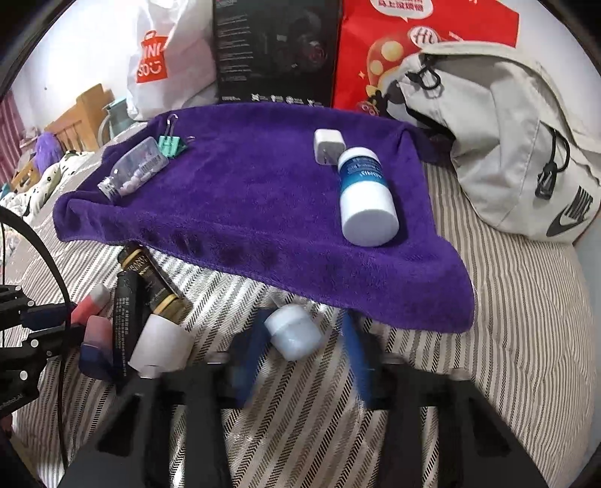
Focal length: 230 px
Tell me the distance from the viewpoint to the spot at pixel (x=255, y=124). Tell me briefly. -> Roughly 9.8 inches from the viewpoint.
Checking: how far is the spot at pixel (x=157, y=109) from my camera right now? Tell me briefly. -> Somewhere near 12.0 inches.
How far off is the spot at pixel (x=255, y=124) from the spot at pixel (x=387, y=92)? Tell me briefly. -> Approximately 6.8 inches.
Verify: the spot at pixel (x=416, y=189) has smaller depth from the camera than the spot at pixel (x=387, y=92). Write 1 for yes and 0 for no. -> 1
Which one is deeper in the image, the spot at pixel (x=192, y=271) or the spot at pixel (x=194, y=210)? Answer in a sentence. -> The spot at pixel (x=194, y=210) lies farther out.
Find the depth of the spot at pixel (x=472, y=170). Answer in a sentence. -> I'd say 6.9 inches.
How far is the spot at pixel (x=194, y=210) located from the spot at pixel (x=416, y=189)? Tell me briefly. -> Approximately 6.8 inches.
